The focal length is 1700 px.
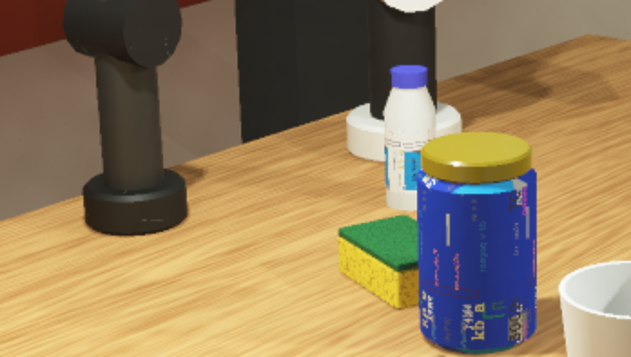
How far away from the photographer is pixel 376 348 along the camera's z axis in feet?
3.84

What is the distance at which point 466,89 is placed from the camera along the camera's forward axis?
1.80m

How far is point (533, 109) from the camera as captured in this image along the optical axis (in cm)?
172.2

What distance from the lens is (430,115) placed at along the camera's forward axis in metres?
1.42

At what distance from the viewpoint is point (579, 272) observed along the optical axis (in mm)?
993

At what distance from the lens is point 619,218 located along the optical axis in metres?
1.40

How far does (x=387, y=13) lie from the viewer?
1.54 meters

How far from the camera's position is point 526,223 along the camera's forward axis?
44.65 inches
